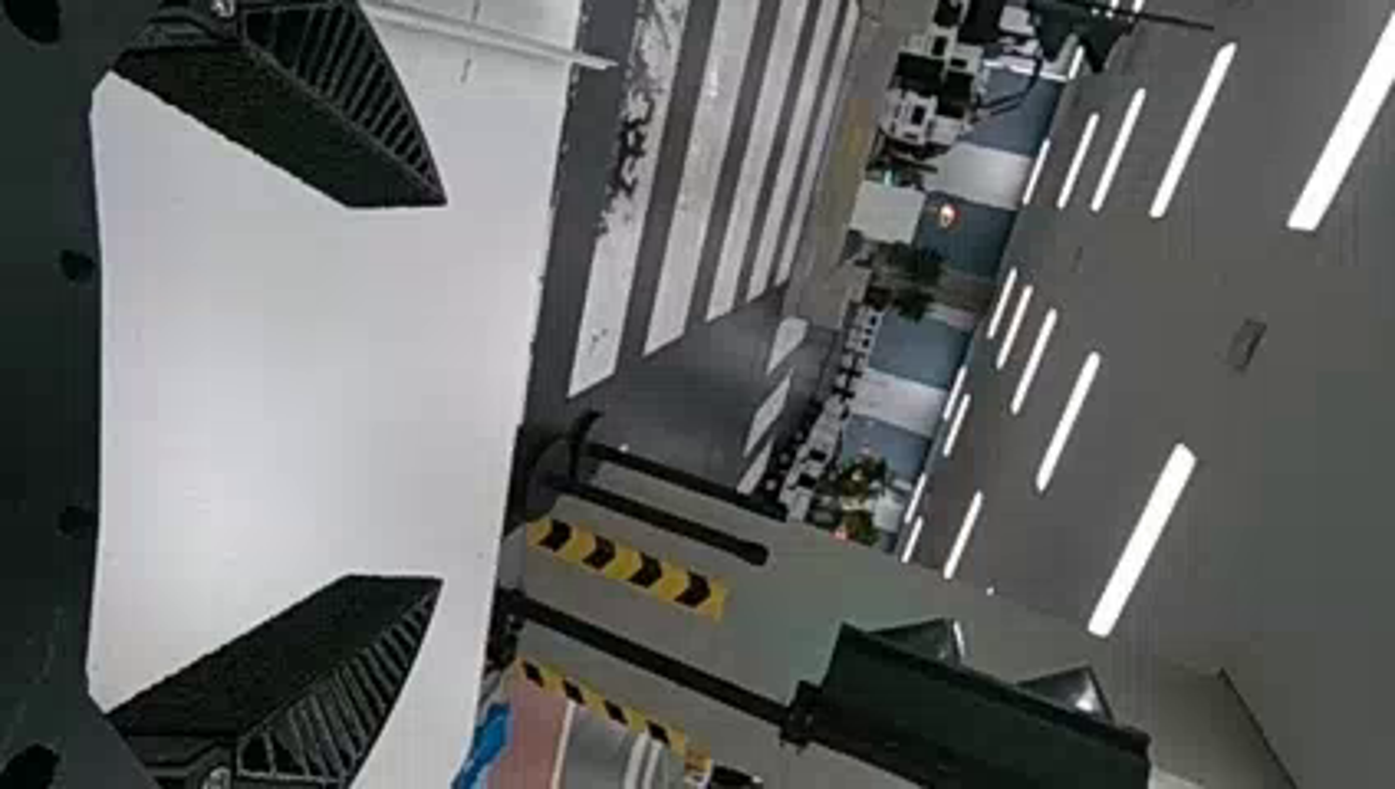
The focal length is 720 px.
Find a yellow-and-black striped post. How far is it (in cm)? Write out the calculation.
Position in the image: (560, 537)
Endpoints: (532, 528), (725, 604)
Size in the image = sqrt((725 - 532)^2 + (604 - 528)^2) = 207 px
True size: about 78.0 cm
Depth = focal length * true size / size in the image = 720 * 78.0 / 207 = 271.3 cm
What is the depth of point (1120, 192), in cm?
692.5
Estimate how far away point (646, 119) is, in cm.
257.6
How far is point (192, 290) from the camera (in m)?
0.34
